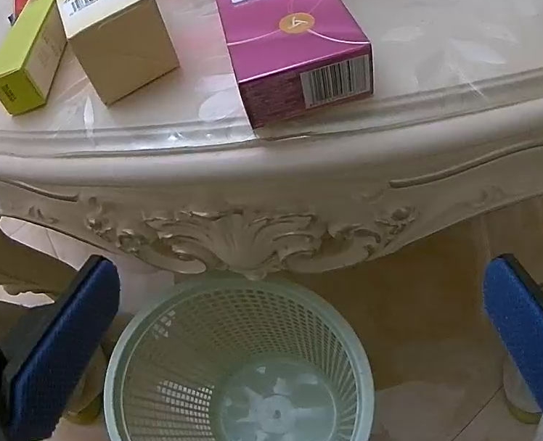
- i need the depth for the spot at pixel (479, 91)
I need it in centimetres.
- 18.5cm
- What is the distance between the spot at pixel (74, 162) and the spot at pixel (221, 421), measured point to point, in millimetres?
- 460mm
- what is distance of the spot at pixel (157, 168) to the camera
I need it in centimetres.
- 21.2cm
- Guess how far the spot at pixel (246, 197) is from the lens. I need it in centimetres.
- 27.4cm
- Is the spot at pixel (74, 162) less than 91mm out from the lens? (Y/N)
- N
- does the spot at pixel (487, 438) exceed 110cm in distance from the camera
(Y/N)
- N
